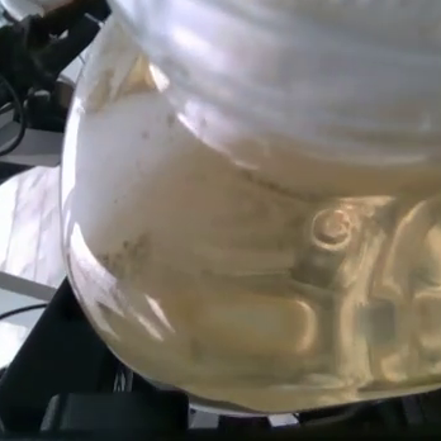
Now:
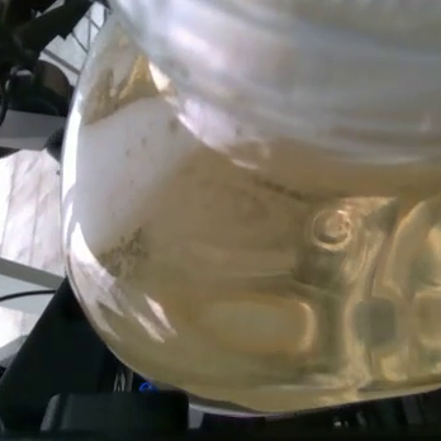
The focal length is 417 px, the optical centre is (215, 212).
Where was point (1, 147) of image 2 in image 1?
[18, 164]
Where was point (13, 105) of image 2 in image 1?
[31, 124]
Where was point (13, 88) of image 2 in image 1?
[31, 107]
